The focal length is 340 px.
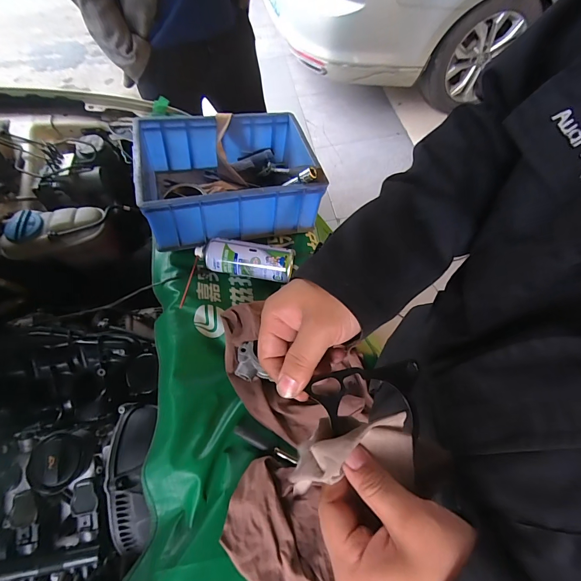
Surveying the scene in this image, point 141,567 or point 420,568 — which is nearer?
point 420,568

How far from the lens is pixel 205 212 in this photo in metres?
0.612

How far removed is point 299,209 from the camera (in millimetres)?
674

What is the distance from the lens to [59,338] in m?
0.621

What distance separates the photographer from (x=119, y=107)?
34.38 inches

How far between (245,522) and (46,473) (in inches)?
12.33

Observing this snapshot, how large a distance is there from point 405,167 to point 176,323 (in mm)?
1751

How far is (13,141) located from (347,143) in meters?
1.514

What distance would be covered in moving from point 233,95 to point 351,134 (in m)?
0.806

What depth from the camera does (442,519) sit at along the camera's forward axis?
194 mm

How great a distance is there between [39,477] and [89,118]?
2.723ft

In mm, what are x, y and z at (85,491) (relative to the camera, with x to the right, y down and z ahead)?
(-305, 299, 506)

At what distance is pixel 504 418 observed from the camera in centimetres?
21.3

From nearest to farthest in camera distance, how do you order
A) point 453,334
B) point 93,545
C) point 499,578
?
point 499,578, point 453,334, point 93,545

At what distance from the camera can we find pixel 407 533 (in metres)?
0.193

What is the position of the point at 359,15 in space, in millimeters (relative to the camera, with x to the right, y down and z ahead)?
(306, -1225, 1513)

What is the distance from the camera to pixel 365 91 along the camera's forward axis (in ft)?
6.149

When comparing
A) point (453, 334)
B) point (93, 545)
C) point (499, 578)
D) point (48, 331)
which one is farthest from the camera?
point (48, 331)

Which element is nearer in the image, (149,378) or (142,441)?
(142,441)

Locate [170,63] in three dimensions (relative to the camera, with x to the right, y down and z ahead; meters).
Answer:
(-0.382, -0.720, 1.079)

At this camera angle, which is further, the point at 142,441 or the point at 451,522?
the point at 142,441

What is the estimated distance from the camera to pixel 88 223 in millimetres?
736

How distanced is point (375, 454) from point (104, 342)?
569 mm
